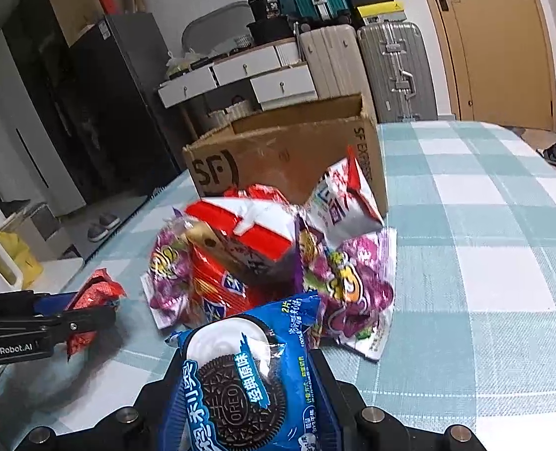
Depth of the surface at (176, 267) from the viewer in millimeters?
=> 226
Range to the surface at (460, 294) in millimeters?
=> 187
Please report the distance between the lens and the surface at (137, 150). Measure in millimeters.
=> 2161
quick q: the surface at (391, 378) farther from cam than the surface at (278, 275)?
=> no
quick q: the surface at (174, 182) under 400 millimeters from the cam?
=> no
